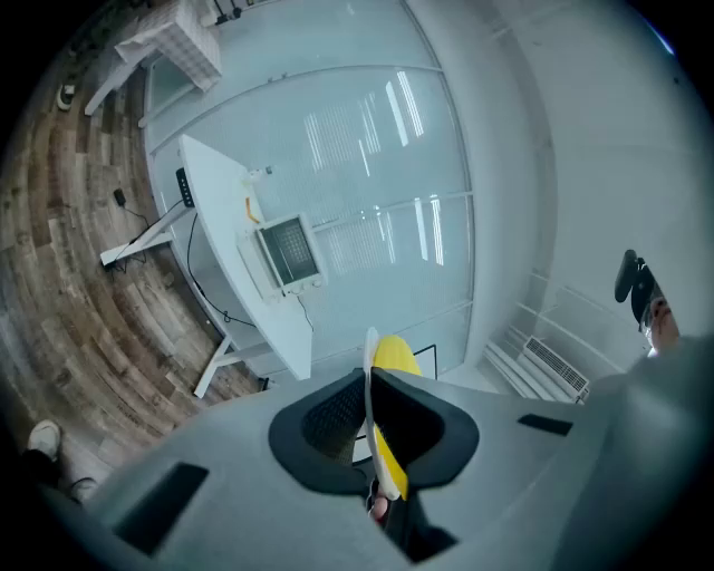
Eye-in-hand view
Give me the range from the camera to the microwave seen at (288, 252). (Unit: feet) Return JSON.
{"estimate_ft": 2.9}

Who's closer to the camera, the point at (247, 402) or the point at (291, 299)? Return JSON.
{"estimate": "point at (247, 402)"}

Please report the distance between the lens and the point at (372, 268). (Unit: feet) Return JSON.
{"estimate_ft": 4.1}

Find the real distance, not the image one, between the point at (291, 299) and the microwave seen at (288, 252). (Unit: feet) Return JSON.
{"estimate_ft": 1.1}

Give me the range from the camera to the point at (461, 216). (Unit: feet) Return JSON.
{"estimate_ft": 4.0}

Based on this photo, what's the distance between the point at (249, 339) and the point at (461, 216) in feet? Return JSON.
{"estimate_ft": 6.7}

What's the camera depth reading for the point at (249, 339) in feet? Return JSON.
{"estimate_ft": 4.0}

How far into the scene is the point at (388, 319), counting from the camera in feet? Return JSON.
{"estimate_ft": 4.8}

